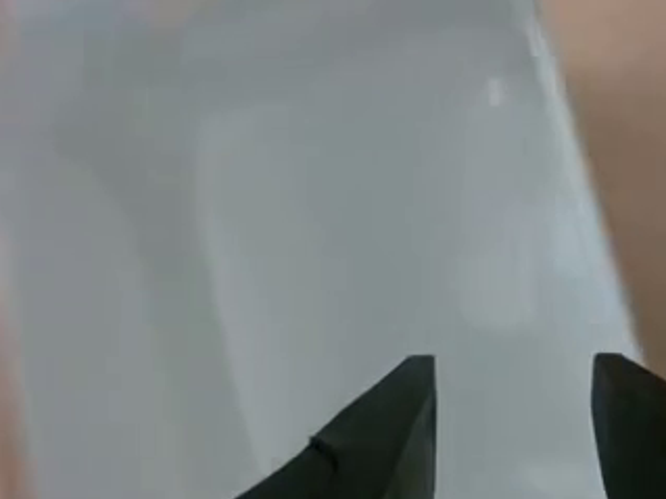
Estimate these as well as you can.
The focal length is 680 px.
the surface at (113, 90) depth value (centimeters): 32
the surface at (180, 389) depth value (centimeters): 30
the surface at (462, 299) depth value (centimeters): 25
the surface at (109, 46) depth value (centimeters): 32
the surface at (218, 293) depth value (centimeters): 29
